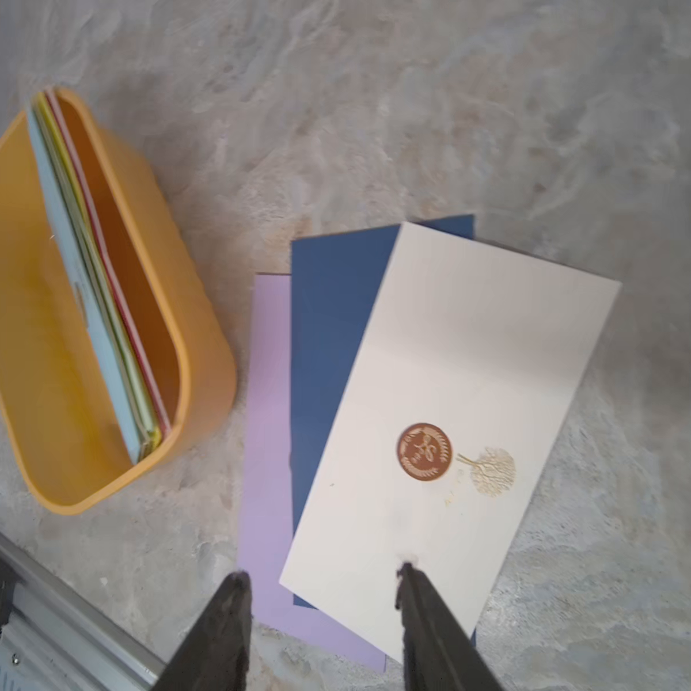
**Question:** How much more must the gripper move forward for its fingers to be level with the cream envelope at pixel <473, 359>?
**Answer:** Around 0.133 m forward.

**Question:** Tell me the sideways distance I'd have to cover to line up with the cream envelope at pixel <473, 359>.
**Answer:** Just about 0.083 m right.

